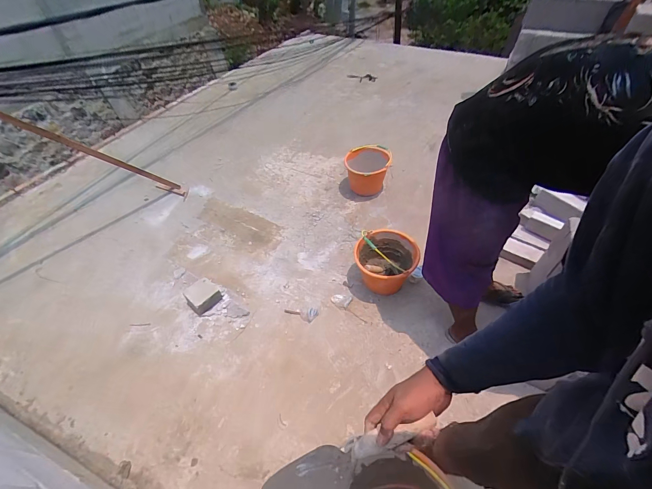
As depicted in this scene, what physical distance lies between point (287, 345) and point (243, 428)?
0.35 meters

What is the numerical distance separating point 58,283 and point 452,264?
6.293 feet

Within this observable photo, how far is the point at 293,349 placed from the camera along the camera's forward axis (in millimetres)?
1383

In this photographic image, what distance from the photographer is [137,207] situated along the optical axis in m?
2.13

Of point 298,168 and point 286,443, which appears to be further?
point 298,168

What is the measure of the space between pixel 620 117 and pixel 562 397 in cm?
53.6

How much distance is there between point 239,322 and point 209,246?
1.863ft

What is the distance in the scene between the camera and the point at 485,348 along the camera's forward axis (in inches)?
18.22

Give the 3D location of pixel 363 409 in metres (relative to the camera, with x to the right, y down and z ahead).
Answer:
(0.145, 0.642, 1.222)

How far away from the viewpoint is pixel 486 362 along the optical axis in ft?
1.52

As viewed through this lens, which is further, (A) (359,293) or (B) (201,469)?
(A) (359,293)

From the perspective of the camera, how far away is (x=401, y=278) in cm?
139.9

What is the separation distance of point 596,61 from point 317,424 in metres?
1.32

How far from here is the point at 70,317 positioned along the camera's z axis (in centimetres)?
152.4

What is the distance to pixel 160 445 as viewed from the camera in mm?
1153

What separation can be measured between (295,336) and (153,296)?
0.77 metres

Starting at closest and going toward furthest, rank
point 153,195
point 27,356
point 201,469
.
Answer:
point 201,469 < point 27,356 < point 153,195

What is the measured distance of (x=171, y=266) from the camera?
1.72m

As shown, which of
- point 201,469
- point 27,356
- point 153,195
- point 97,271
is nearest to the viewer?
point 201,469

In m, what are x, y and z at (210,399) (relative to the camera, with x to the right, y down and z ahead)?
(-0.465, 0.623, 1.260)

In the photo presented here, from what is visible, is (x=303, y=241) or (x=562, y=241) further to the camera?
(x=303, y=241)

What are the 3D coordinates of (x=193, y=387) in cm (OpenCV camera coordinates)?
(-54.3, 58.7, 128.7)

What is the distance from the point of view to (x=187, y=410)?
1.23m
